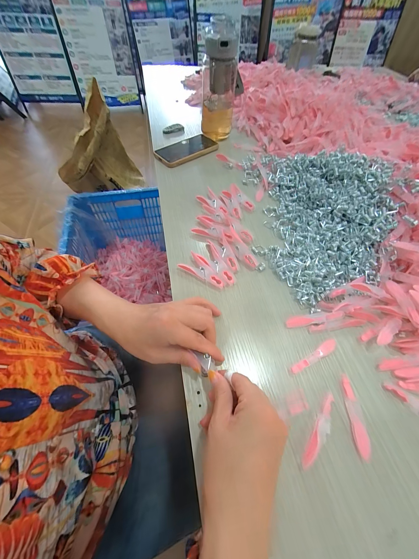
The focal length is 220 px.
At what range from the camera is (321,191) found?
40.9 cm

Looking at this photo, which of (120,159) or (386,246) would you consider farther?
(120,159)

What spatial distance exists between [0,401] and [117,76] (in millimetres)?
2845

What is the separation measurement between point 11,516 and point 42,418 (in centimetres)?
6.1

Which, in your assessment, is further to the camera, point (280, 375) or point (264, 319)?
point (264, 319)

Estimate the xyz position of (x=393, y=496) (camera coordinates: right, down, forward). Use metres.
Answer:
(0.175, 0.206, 0.207)

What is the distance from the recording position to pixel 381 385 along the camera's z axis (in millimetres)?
266

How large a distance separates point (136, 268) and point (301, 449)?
0.898 meters

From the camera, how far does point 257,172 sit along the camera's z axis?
499 mm

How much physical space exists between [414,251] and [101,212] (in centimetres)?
112.2

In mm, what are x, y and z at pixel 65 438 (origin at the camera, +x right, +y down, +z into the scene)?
(-144, 159, 217)

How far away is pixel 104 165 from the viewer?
116.1 centimetres

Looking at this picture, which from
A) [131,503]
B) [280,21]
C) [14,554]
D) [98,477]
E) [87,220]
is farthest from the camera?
[280,21]

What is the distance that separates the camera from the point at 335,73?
0.930 m

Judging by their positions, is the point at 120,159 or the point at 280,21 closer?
the point at 120,159

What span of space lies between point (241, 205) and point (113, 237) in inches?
36.65

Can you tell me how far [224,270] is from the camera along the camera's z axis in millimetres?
344

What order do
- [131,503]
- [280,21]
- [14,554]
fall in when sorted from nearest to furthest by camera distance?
[14,554] < [131,503] < [280,21]

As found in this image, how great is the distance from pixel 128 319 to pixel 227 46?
56.5 cm

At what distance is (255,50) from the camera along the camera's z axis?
6.198 ft

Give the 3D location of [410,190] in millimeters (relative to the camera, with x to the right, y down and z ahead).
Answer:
(334, -148, 362)

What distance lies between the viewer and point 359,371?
275 millimetres

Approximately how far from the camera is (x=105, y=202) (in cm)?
100.3
